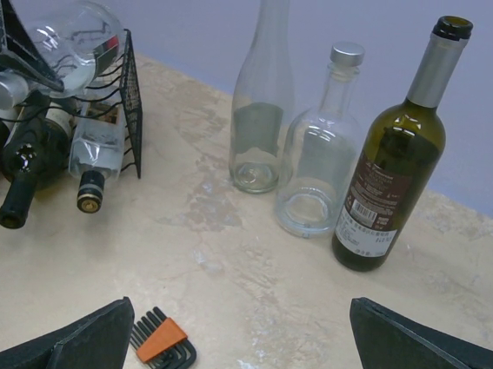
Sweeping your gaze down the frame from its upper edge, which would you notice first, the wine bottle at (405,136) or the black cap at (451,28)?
the black cap
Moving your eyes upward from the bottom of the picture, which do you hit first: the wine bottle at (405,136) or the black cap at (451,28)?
the wine bottle
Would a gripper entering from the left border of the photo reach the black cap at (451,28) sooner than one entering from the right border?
no
